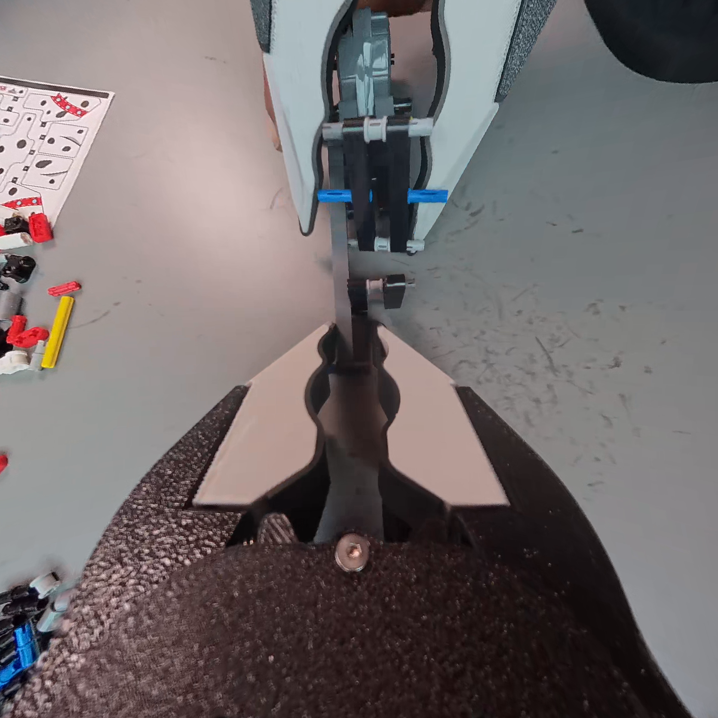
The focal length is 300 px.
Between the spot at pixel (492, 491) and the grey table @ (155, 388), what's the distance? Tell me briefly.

Straight-line distance, the spot at pixel (492, 491) to the grey table @ (155, 388): 16 cm.

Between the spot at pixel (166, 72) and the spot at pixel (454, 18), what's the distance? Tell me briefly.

Straight-line distance, the spot at pixel (166, 72) to the spot at pixel (454, 18): 21 cm.

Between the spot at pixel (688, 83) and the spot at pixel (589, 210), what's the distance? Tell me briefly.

Straight-line distance, the spot at pixel (688, 83) to the spot at pixel (589, 210): 11 cm.

